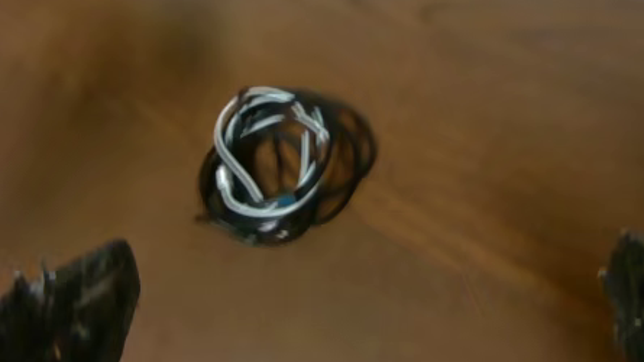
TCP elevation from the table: 25cm
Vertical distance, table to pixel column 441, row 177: 0cm
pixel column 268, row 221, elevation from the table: 3cm
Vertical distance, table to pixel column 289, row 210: 4cm
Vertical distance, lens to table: 35cm
